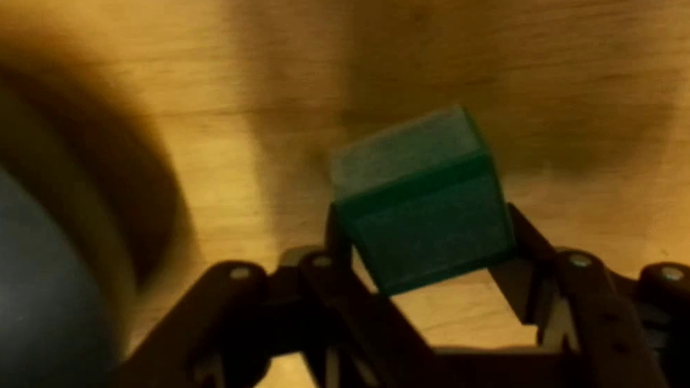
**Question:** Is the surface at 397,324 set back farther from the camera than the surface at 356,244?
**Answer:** No

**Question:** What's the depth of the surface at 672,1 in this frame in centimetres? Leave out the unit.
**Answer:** 15.9

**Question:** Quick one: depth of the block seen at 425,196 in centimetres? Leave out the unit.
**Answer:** 13.1

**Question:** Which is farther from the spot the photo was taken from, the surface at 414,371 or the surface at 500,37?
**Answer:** surface at 500,37

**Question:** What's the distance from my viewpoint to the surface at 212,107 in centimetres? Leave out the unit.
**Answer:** 17.9

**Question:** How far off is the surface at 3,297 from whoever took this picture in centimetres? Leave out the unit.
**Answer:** 20.6

